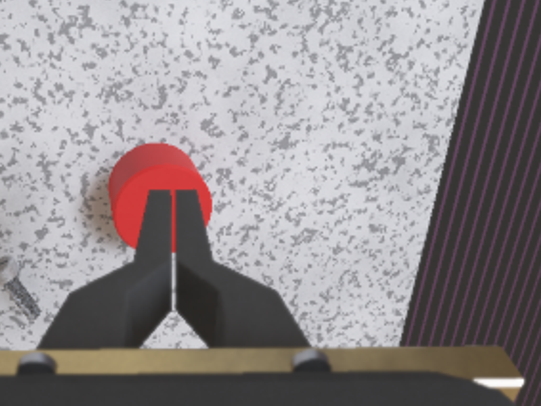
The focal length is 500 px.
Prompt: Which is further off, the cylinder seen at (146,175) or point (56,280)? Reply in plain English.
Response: Out of the cylinder seen at (146,175) and point (56,280), the one further from the camera is point (56,280).

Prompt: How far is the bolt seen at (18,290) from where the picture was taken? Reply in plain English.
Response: The camera sees the bolt seen at (18,290) at a depth of 23.6 cm.

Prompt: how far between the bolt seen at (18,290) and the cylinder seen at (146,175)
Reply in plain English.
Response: As the crow flies, the bolt seen at (18,290) to the cylinder seen at (146,175) is 9.3 cm.

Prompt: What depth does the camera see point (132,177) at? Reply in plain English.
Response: Measured from the camera, point (132,177) is 21.1 cm away.

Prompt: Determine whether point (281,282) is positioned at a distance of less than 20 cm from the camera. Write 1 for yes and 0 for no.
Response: 0

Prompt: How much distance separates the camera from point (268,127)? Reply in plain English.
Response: Looking through the camera, point (268,127) is about 25.8 cm away.

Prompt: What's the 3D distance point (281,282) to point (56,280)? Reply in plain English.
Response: The distance from point (281,282) to point (56,280) is 12.8 cm.

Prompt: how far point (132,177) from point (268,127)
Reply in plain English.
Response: Point (268,127) lies at a distance from point (132,177) of about 8.0 cm.

